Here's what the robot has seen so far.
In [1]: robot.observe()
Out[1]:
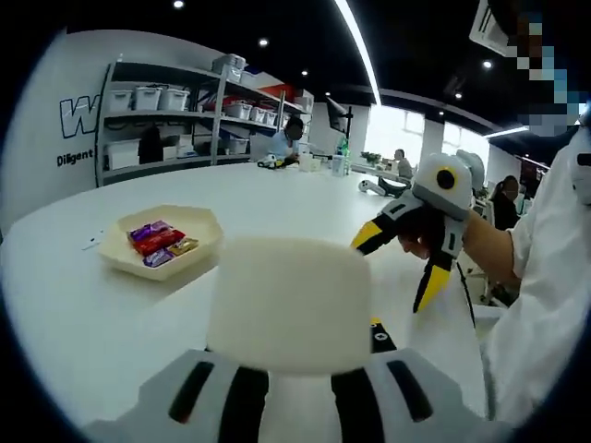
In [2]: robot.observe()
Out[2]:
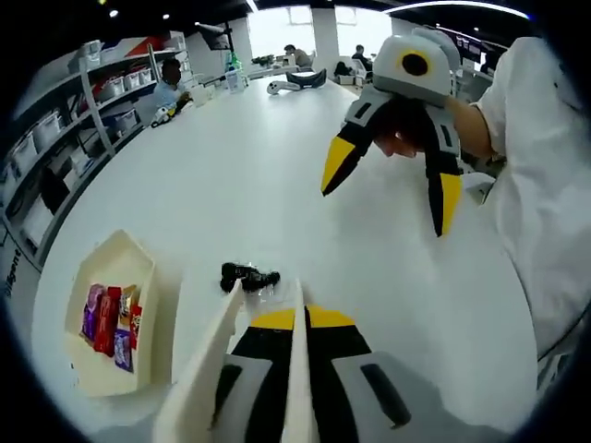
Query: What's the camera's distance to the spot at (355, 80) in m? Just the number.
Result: 3.96
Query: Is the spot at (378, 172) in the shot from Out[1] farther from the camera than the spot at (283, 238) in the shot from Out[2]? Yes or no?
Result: yes
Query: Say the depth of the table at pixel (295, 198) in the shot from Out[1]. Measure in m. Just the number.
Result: 0.59
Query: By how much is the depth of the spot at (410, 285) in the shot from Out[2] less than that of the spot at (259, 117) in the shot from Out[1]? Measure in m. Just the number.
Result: 2.67
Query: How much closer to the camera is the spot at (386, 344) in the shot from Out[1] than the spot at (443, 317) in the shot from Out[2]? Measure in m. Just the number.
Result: 0.04
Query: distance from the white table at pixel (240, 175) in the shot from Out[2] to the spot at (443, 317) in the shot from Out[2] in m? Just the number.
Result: 0.29
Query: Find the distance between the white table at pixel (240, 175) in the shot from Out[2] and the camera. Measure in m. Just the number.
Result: 0.26
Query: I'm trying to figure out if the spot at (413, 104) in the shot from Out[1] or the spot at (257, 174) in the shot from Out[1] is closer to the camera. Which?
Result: spot at (257, 174) in the shot from Out[1]
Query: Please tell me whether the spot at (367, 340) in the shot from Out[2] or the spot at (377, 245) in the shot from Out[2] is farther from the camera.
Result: spot at (377, 245) in the shot from Out[2]
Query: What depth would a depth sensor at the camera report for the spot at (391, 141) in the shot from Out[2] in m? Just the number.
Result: 0.18
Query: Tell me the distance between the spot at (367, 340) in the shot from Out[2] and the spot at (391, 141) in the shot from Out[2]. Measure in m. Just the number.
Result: 0.19
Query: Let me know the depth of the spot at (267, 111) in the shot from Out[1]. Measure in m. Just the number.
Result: 2.92
